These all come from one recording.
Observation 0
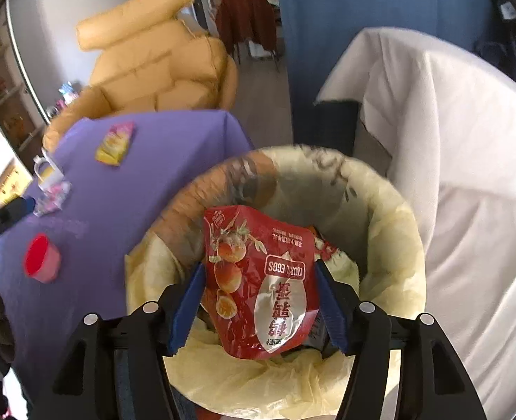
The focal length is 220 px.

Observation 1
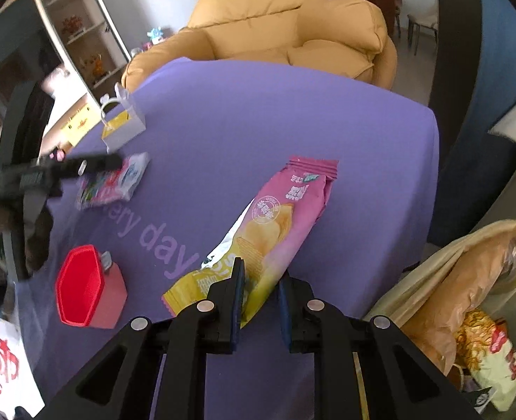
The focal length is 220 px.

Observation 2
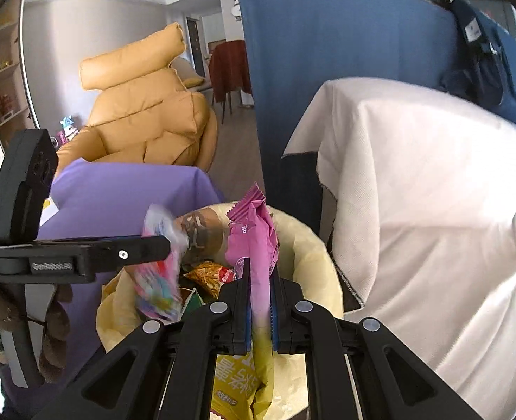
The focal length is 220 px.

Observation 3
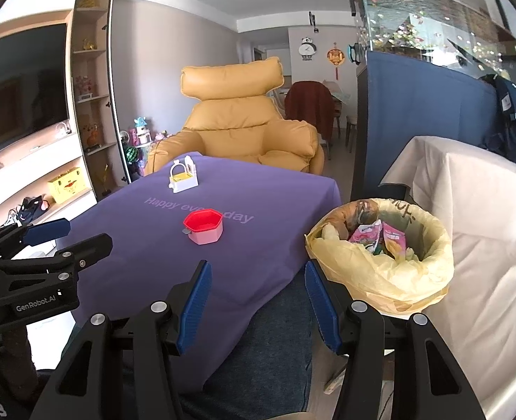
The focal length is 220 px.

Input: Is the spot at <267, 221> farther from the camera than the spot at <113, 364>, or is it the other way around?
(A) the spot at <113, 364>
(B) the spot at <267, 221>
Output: B
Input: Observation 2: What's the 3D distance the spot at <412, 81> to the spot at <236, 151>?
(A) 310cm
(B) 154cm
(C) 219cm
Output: B
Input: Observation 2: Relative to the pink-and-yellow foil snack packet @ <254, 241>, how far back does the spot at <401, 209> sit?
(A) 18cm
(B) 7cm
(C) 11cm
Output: A
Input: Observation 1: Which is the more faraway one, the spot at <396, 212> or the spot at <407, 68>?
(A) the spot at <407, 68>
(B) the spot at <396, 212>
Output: A
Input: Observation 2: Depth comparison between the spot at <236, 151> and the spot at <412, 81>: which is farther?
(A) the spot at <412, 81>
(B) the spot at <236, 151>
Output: B
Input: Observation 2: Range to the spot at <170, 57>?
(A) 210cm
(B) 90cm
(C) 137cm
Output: B
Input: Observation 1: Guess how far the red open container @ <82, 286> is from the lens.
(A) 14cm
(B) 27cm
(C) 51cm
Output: A
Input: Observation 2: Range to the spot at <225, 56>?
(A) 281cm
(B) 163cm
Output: B
